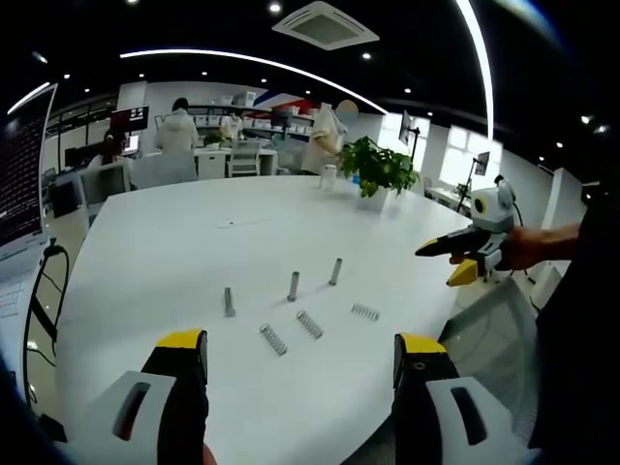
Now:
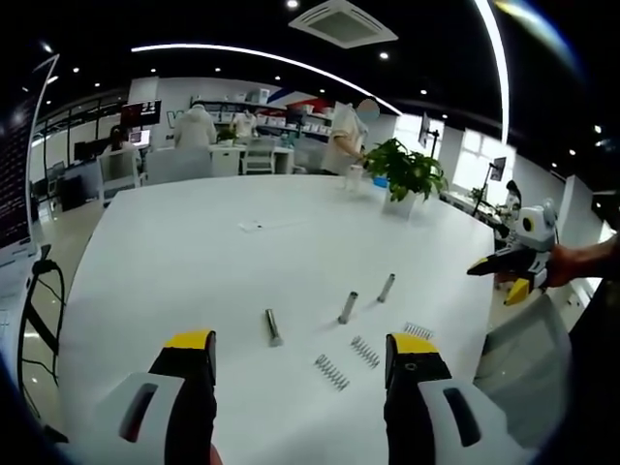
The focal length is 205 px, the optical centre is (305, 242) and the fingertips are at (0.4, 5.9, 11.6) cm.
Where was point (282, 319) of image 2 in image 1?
[239, 296]
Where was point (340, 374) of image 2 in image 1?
[280, 341]
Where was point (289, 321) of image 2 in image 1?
[245, 297]
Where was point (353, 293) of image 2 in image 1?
[295, 273]
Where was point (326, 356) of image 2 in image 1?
[270, 326]
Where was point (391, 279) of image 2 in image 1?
[339, 264]
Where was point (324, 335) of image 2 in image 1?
[273, 310]
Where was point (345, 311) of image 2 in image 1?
[292, 290]
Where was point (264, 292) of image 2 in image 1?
[233, 276]
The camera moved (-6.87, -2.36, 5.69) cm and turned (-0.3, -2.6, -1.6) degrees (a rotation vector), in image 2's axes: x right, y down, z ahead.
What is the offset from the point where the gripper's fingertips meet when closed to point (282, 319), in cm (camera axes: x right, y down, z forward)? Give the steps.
Same point in image 1: (239, 296)
Lens distortion: too large to triangulate
Depth by eye ≈ 28.9 cm
Right of the camera ≈ -3.4 cm
Down from the camera ≈ 11.5 cm
From the fingertips = (right, down, depth) − fingertips = (-3.4, 11.5, 28.9) − (0.4, 5.9, 11.6) = (-3.8, 5.6, 17.3) cm
Between the fingers? no
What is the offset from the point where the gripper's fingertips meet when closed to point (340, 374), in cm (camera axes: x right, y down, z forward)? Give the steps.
Same point in image 1: (280, 341)
Lens distortion: too large to triangulate
Depth by eye ≈ 21.8 cm
Right of the camera ≈ 4.5 cm
Down from the camera ≈ 16.8 cm
From the fingertips = (right, down, depth) − fingertips = (4.5, 16.8, 21.8) − (0.4, 5.9, 11.6) = (4.1, 10.9, 10.2) cm
Between the fingers? no
